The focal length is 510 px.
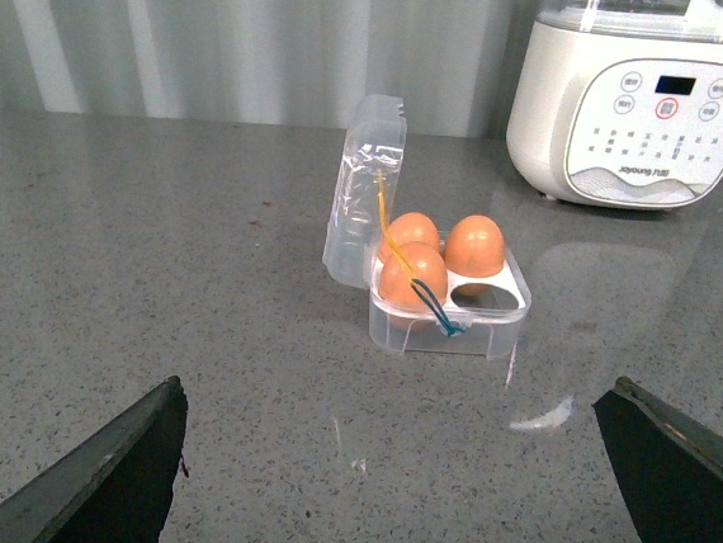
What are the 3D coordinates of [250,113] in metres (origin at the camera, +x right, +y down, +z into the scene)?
(-0.166, -0.236, 0.760)

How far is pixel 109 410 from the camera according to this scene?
263mm

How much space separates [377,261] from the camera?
1.040 feet

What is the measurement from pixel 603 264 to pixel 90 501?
1.481 feet

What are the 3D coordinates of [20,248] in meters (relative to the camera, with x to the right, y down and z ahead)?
(-0.279, -0.019, 0.405)

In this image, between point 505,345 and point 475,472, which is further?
point 505,345

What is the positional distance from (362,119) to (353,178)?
0.107 feet

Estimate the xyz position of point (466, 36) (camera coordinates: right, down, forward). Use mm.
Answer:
(142, -319, 700)

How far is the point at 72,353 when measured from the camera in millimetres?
300

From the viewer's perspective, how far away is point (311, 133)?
739 millimetres

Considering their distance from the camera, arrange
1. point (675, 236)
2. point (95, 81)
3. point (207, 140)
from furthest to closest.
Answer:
point (95, 81), point (207, 140), point (675, 236)

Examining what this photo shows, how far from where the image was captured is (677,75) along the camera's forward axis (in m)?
0.45

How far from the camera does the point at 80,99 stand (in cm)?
75.3

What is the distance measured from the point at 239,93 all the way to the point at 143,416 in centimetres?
73.5

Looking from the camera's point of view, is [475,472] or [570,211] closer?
[475,472]

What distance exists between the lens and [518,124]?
56.5 centimetres

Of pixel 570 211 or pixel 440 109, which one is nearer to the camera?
pixel 570 211

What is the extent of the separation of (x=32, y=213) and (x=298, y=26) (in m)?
0.43

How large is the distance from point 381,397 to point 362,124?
15.0 cm

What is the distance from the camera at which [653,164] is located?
0.49m

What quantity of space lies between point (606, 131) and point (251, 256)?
346mm

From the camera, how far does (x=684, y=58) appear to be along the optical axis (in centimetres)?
44.7

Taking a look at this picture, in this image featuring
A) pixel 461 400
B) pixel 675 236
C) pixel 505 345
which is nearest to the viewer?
pixel 461 400
